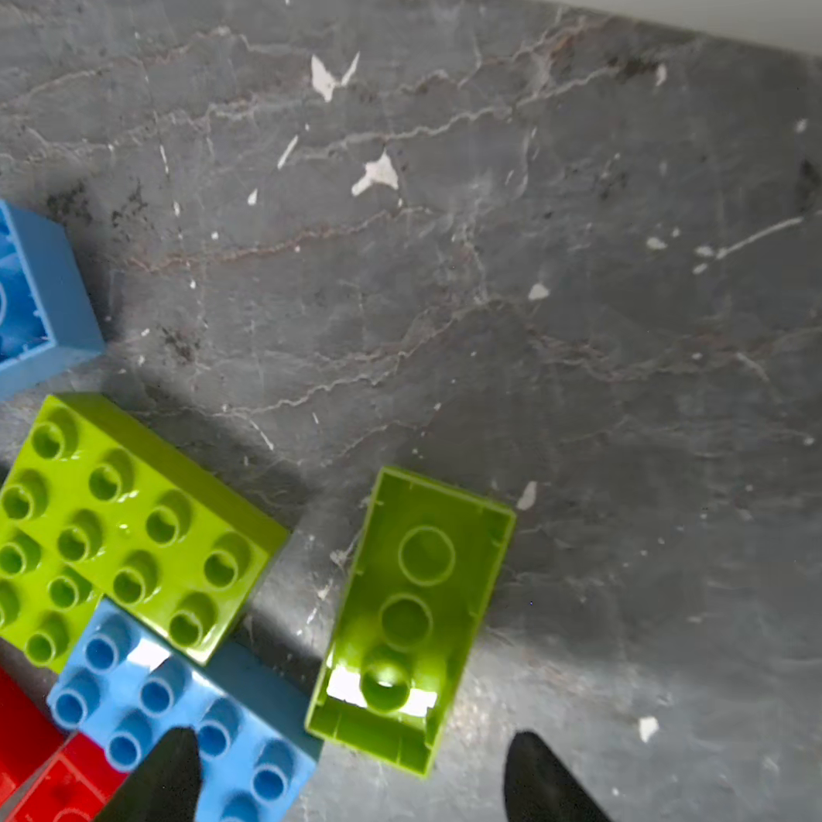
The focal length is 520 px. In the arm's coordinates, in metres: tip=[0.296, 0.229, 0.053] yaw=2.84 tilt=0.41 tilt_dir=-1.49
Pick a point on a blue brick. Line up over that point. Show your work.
Blue brick: pixel (234, 761)
Spot straight below the gripper: (371, 665)
Gap right in the image: about -0.033 m
Gap up in the image: about -0.023 m
Image right, in the arm's axes = (cos(yaw), sin(yaw)) = (cos(2.84), sin(2.84)) = (-0.955, 0.297)
Image up, in the arm's axes = (-sin(yaw), cos(yaw)) = (-0.297, -0.955)
Move = gap right * image right + gap up * image up = -0.033 * (-0.955, 0.297) + (-0.023) * (-0.297, -0.955) = (0.038, 0.012) m
Target = tip + move = (0.296, 0.229) + (0.038, 0.012) = (0.334, 0.241) m
Length of the move = sqrt(0.038^2 + 0.012^2) = 0.040 m
Already lined up (within 0.02 m)? 0.040 >= 0.02, so no
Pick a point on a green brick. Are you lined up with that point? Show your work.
Green brick: pixel (411, 620)
Spot straight below the gripper: (371, 665)
Gap right in the image: about 0.010 m
Gap up in the image: about 0.012 m
Image right, in the arm's axes = (cos(yaw), sin(yaw)) = (cos(2.84), sin(2.84)) = (-0.955, 0.297)
Image up, in the arm's axes = (-sin(yaw), cos(yaw)) = (-0.297, -0.955)
Move = gap right * image right + gap up * image up = 0.010 * (-0.955, 0.297) + 0.012 * (-0.297, -0.955) = (-0.013, -0.008) m
Target = tip + move = (0.296, 0.229) + (-0.013, -0.008) = (0.283, 0.221) m
Length of the move = sqrt((-0.013)^2 + (-0.008)^2) = 0.015 m
Lined up (within 0.02 m)? 0.015 < 0.02, so yes
